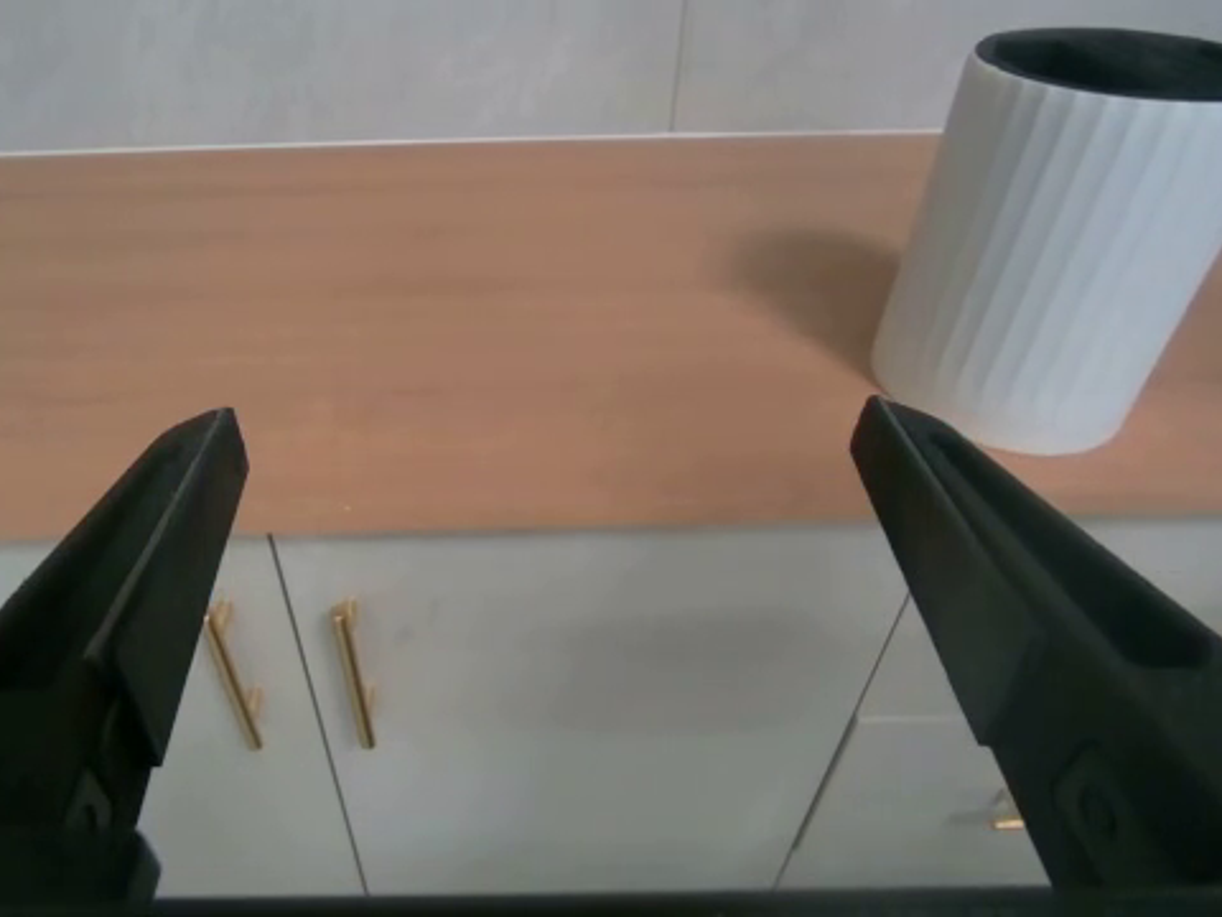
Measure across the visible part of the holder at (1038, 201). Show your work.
True size ≈ 14.0 cm
Endpoints: (941, 150), (1197, 286)
Size in pixels = sqrt((1197 - 941)^2 + (286 - 150)^2) = 290 px
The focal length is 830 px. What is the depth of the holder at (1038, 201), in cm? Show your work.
Distance from the camera = focal length * true size / size in pixels = 830 * 14.0 / 290 = 40.1 cm
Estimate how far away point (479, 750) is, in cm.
62.2
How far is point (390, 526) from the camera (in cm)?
43.2
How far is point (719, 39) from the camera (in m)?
0.84
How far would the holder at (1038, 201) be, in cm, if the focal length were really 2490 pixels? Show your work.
Distance from the camera = focal length * true size / size in pixels = 2490 * 14.0 / 290 = 120.2 cm
